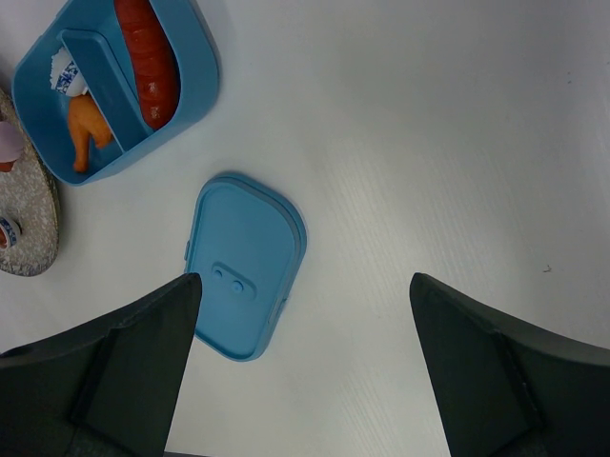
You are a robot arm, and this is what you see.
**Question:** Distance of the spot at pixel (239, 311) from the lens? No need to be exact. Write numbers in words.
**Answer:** thirty-four centimetres

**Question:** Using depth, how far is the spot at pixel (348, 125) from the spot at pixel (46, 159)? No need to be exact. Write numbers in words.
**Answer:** twenty-six centimetres

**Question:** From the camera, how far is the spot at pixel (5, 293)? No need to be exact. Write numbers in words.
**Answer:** fifty-six centimetres

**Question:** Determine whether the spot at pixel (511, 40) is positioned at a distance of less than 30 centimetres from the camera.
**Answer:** yep

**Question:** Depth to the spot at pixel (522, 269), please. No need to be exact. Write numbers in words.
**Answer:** twenty-three centimetres

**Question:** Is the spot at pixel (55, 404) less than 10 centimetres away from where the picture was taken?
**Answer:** yep

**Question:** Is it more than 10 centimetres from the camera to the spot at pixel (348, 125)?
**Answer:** yep

